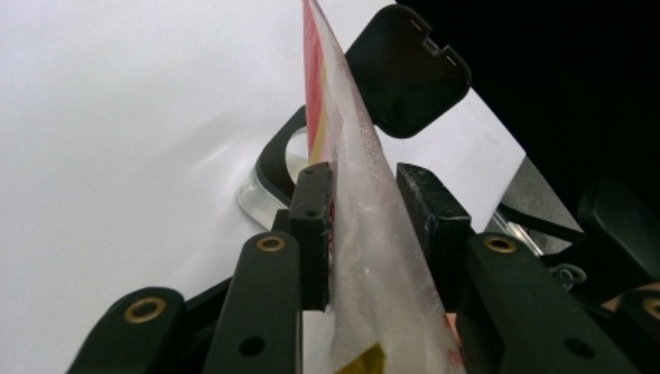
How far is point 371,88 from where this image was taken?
226 mm

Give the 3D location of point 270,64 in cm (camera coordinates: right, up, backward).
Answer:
(-5.9, 12.0, -33.0)

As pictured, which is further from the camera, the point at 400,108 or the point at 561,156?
the point at 561,156

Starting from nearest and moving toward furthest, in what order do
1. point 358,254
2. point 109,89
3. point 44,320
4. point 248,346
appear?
point 248,346, point 358,254, point 44,320, point 109,89

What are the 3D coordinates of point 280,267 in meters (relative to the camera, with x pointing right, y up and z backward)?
(-0.010, -0.016, -0.068)

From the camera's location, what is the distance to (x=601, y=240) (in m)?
0.344

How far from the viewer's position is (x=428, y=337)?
0.211 ft

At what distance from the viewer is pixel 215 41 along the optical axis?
31.2 centimetres

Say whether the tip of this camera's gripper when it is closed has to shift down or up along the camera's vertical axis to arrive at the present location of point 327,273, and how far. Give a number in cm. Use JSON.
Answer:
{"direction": "down", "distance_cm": 1.9}

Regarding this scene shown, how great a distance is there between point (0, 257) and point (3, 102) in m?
0.105

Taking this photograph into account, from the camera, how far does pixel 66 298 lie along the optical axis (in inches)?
8.33

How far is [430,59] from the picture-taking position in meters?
0.201

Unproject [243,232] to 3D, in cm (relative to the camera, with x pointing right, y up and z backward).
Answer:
(-7.0, -3.7, -27.2)

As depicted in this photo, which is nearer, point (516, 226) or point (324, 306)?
point (324, 306)

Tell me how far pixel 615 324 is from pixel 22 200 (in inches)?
11.66

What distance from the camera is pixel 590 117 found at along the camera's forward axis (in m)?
0.892

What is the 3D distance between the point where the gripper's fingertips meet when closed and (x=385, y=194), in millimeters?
29

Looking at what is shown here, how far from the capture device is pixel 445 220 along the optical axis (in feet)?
0.260

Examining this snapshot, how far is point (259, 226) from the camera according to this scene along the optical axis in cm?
27.9

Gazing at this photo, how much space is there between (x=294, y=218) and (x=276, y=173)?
0.437 ft

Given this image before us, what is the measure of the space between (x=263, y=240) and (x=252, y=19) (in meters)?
0.323

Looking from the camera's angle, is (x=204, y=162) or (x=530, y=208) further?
(x=530, y=208)

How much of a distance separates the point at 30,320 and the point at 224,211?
13.3cm

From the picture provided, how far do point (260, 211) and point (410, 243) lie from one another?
205 millimetres

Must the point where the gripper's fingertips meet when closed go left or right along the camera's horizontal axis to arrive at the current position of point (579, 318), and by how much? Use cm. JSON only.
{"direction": "right", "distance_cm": 3.1}

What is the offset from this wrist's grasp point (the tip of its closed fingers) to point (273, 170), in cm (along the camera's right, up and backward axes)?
(-4.5, 1.2, -9.8)

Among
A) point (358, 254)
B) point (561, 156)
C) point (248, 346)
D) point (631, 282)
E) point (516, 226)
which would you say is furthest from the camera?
point (516, 226)
